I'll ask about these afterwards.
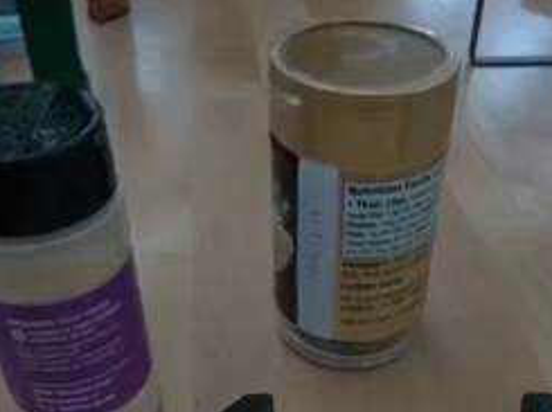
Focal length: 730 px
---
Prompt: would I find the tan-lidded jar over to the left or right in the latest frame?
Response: right

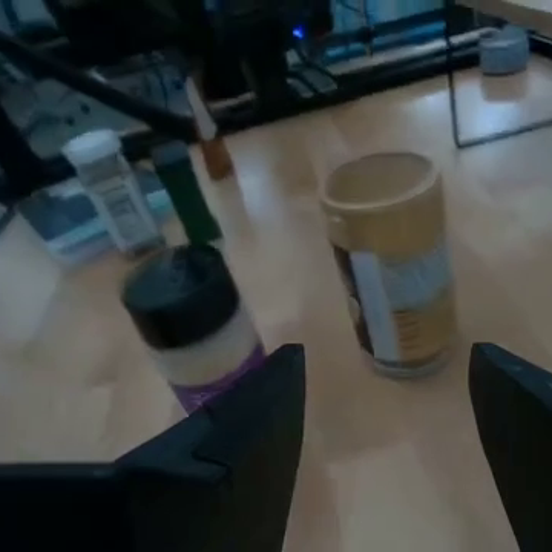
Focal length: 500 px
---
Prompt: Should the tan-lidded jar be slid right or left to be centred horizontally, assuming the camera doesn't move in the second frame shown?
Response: left

